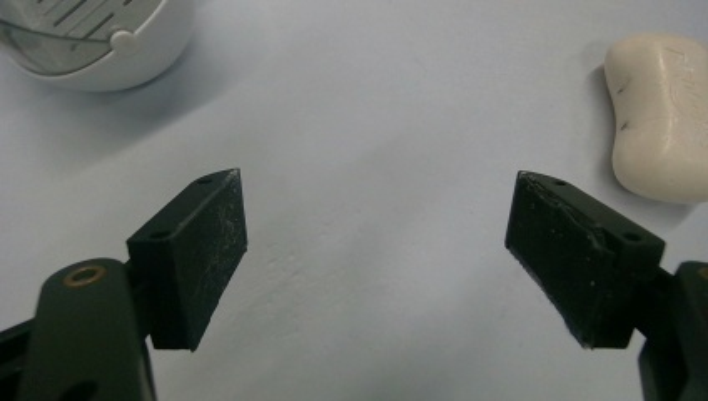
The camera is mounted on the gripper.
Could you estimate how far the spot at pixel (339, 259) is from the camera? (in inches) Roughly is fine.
7 inches
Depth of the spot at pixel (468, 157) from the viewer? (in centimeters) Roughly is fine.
19 centimeters
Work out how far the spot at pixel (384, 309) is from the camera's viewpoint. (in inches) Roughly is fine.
6 inches
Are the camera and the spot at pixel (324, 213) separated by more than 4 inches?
Yes
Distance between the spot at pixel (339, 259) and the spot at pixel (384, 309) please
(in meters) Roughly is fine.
0.03 meters
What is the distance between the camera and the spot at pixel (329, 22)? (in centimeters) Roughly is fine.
21 centimeters
